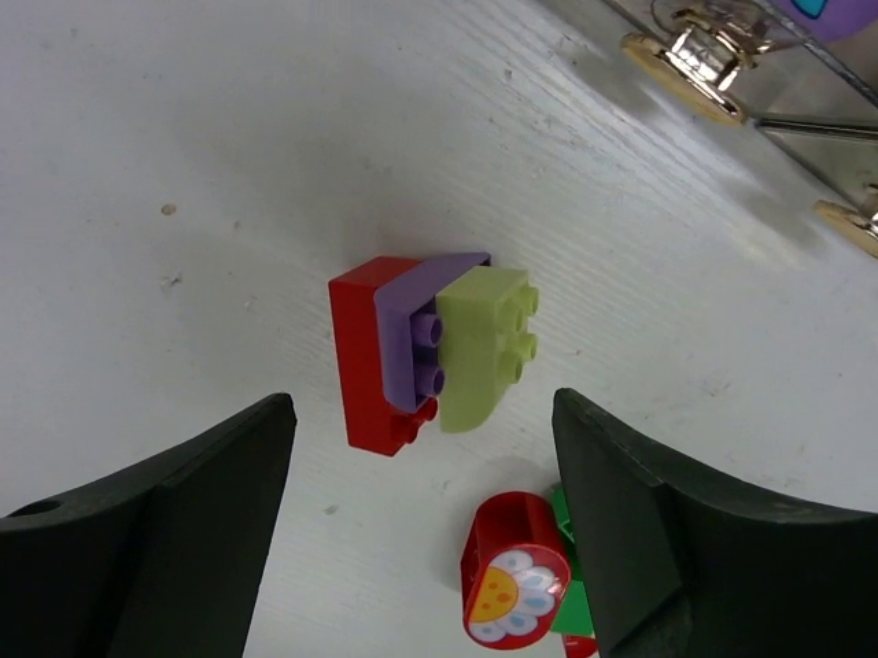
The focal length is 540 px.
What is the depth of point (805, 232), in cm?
19.5
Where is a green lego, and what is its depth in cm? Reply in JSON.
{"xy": [486, 348], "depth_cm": 15.7}
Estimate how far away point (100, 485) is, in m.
0.085
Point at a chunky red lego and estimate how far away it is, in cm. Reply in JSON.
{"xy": [513, 562], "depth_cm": 21.8}
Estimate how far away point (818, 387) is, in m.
0.222
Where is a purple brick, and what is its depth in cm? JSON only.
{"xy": [409, 325], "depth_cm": 15.0}
